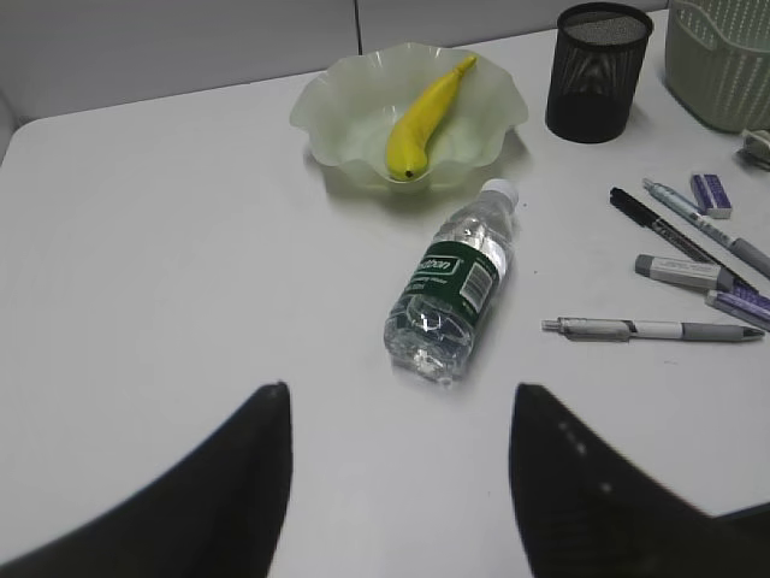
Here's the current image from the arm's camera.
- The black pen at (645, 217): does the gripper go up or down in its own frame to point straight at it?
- down
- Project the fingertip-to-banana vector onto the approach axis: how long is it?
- 41.8 centimetres
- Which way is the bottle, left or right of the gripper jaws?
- right
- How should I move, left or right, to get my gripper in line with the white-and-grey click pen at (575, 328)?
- right
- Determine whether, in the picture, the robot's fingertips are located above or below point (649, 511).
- above
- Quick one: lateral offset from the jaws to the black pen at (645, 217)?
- right by 20.7 centimetres
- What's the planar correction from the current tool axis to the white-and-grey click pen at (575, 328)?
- right by 12.9 centimetres, then down by 11.5 centimetres
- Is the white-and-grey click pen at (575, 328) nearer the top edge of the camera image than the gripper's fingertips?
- yes
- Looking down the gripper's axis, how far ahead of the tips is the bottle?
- 23.7 centimetres
